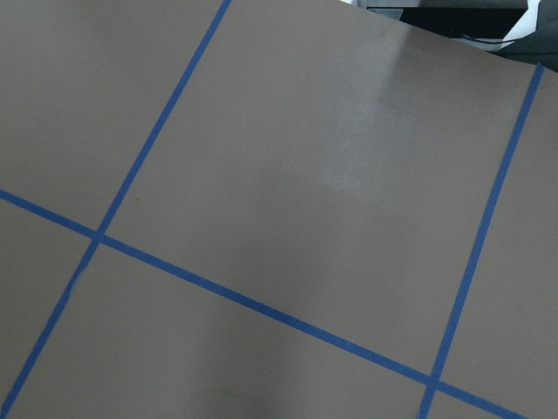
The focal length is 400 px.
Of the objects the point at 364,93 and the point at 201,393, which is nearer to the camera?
the point at 201,393

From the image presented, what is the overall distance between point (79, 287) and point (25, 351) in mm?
86

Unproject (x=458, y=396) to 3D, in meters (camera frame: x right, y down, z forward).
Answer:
(0.187, 0.198, 0.420)

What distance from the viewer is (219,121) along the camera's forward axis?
492mm

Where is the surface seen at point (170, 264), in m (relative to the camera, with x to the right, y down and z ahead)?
(-0.123, 0.063, 0.455)

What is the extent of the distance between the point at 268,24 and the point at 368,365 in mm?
430

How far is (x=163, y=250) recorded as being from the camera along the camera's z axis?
1.503 ft

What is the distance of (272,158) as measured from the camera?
481 mm

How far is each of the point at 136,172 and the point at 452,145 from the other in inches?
14.89

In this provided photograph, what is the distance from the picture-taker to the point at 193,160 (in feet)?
1.579

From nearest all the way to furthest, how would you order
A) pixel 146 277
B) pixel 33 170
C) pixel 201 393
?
pixel 201 393
pixel 146 277
pixel 33 170

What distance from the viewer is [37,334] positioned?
0.440 meters

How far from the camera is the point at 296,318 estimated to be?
0.440m

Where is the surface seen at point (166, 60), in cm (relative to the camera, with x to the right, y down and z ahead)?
(-14.3, -18.7, 51.1)

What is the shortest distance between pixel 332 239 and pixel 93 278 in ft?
0.896

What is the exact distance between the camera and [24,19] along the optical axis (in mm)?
528

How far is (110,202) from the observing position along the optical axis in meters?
0.472

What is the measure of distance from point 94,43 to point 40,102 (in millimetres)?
102

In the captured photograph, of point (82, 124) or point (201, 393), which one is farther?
point (82, 124)

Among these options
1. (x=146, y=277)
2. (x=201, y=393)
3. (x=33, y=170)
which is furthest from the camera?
(x=33, y=170)

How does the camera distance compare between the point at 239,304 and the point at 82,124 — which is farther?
the point at 82,124

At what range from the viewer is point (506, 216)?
18.16 inches

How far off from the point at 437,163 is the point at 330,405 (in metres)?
0.297
